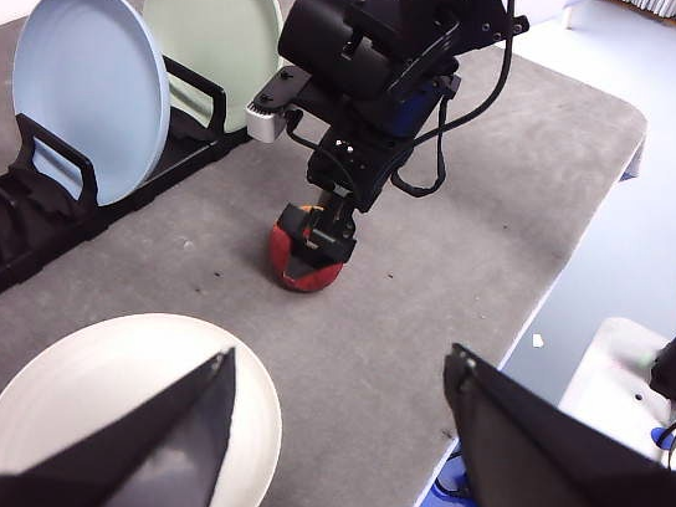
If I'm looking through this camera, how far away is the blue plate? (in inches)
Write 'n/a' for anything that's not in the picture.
21.4

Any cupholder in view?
No

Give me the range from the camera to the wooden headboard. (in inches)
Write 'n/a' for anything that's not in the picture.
n/a

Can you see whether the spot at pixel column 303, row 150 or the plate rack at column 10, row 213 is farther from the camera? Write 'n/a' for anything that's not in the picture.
spot at pixel column 303, row 150

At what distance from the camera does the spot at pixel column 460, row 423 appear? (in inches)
4.8

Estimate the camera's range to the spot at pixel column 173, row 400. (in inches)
4.0

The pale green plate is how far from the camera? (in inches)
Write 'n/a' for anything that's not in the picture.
24.4

